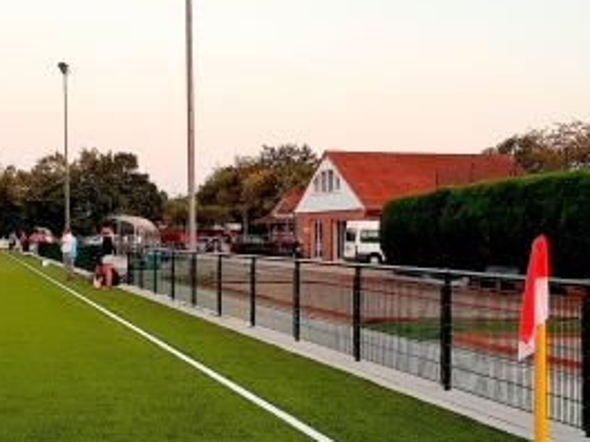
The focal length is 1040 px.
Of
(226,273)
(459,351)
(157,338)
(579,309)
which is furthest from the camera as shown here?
(226,273)

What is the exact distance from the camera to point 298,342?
15.4m

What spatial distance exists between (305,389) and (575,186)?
18460mm

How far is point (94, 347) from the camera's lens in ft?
47.8

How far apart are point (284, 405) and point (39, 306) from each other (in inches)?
535

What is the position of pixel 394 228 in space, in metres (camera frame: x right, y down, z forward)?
(3.70, 0.30, 39.67)

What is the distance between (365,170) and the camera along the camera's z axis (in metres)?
61.8

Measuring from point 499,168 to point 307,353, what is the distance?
2007 inches

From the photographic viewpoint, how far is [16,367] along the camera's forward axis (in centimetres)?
1232

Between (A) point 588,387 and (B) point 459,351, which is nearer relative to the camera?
(A) point 588,387

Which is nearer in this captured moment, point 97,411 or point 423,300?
point 97,411

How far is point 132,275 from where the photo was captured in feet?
106

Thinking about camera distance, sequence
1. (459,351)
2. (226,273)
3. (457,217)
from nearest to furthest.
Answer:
(459,351), (226,273), (457,217)

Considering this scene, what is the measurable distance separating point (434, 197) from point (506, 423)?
1100 inches

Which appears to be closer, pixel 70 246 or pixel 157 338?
pixel 157 338

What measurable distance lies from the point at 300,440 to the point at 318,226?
5731 cm

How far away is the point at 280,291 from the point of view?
1739 cm

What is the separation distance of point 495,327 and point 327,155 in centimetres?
5377

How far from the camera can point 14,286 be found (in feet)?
99.9

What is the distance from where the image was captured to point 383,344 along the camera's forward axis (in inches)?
495

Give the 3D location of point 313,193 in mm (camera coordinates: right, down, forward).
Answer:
(1143, -1748, 65924)

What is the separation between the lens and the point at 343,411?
9.48 metres

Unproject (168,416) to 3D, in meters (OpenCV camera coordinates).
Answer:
(-1.12, 1.73, 9.11)
